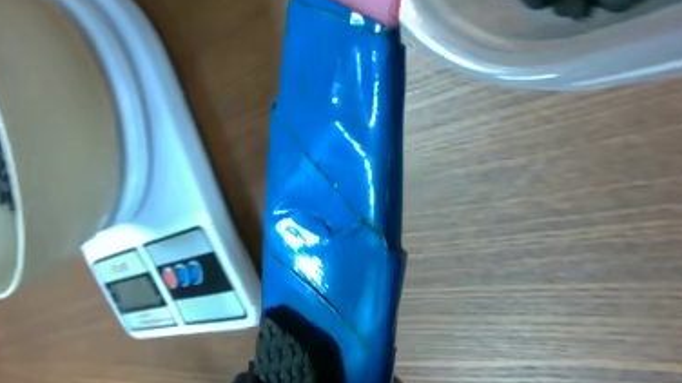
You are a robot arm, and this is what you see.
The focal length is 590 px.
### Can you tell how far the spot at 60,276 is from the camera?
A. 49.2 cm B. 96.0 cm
A. 49.2 cm

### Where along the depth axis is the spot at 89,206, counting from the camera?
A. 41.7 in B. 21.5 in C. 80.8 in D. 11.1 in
D. 11.1 in

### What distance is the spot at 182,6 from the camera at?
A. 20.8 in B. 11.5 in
B. 11.5 in

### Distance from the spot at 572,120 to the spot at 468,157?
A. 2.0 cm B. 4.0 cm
B. 4.0 cm

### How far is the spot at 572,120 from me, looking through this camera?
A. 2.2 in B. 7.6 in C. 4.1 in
B. 7.6 in

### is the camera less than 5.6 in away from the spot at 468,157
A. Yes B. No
B. No

